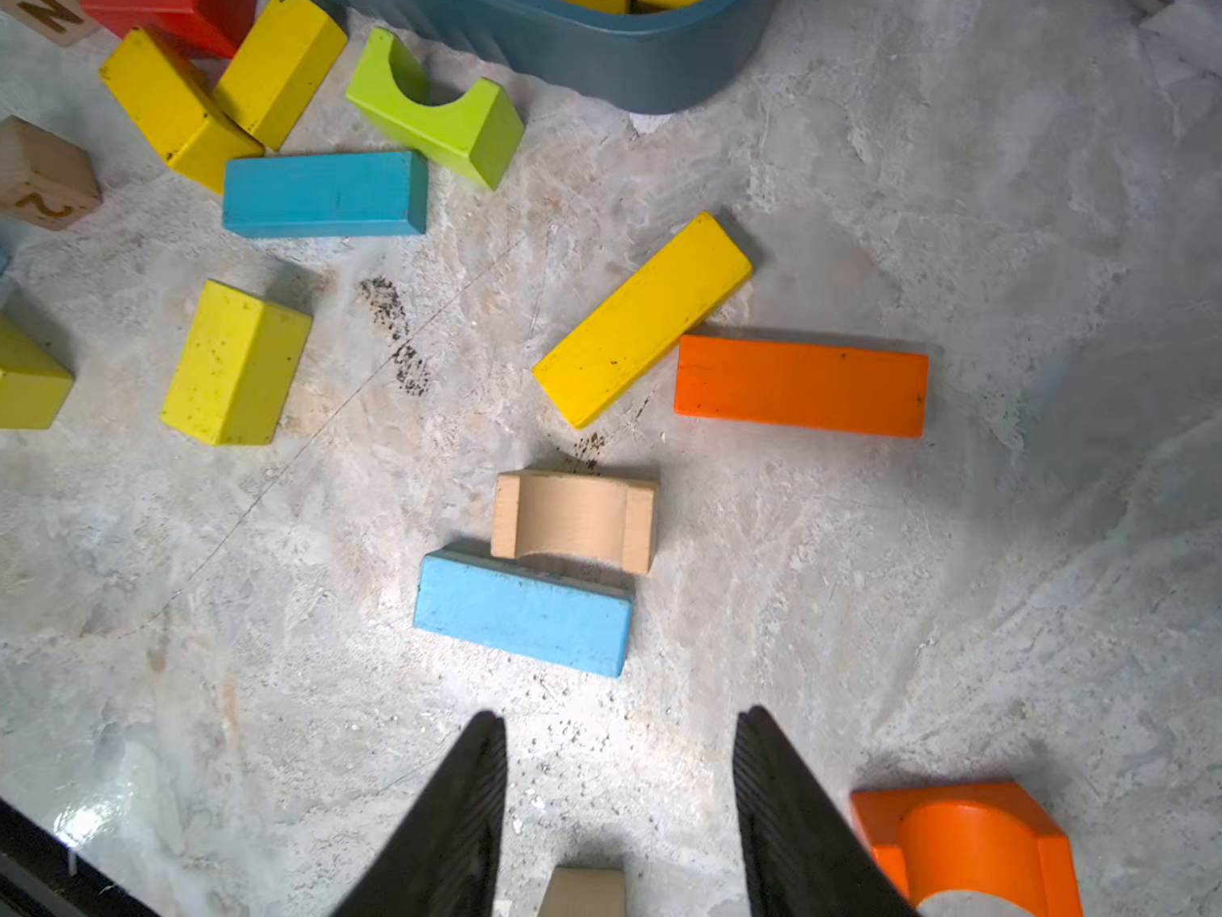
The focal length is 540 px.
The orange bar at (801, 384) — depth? Maybe 202 millimetres.
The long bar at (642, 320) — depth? Maybe 212 millimetres.
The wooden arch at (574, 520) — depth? Maybe 217 millimetres.
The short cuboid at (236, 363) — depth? Maybe 220 millimetres.
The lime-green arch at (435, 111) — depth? Maybe 212 millimetres.
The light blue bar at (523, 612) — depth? Maybe 214 millimetres.
